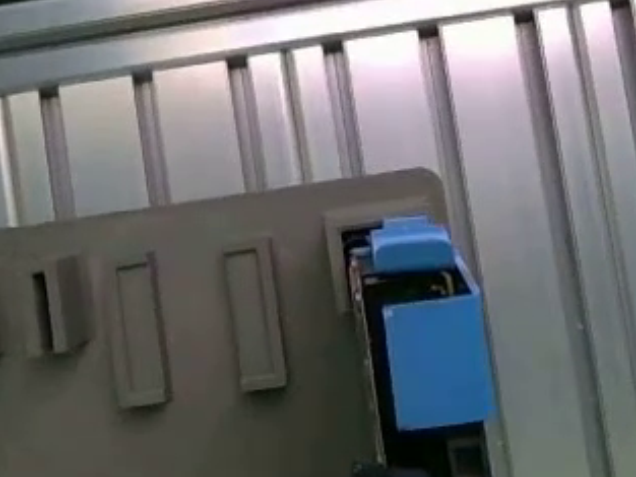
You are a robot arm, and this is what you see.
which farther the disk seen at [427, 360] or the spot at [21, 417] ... The spot at [21, 417].
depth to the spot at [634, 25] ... 12 inches.
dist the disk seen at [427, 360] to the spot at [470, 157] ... 7 inches.
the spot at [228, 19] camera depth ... 13 inches.
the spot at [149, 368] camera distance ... 12 inches.
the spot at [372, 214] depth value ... 12 inches.
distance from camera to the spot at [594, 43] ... 12 inches.
